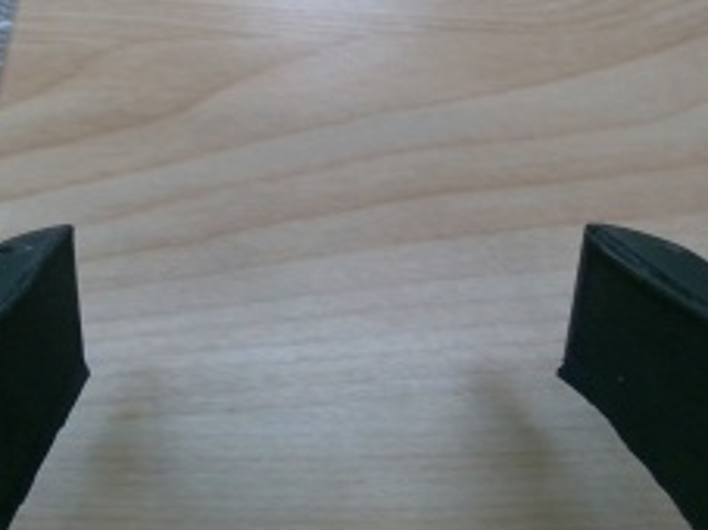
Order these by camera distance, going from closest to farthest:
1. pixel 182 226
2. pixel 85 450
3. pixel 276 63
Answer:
pixel 85 450
pixel 182 226
pixel 276 63

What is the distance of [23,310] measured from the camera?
0.073 metres

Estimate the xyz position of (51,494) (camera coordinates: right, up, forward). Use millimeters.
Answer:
(-48, -36, 104)

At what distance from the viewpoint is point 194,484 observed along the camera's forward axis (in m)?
0.107

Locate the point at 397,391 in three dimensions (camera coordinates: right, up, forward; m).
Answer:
(0.007, -0.021, 0.118)

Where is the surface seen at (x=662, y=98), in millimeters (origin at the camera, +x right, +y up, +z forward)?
(66, 36, 153)

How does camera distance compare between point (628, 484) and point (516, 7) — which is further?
point (516, 7)

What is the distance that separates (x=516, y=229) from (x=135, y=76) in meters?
0.087

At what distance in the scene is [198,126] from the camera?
0.456ft

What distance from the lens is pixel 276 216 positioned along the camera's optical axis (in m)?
0.131

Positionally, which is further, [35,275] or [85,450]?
[85,450]

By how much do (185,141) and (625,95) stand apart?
0.095 meters

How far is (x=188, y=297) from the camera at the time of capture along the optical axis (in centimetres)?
12.2

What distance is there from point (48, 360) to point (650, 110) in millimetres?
130

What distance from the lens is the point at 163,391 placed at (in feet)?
0.373

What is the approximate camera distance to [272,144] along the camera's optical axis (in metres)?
0.139

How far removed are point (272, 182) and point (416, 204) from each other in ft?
0.094

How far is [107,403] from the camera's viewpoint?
111 mm

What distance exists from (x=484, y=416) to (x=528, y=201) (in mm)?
44

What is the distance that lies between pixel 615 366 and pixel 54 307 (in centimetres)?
7.0

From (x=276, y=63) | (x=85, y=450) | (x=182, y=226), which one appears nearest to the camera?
(x=85, y=450)

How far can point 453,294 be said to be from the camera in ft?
0.416
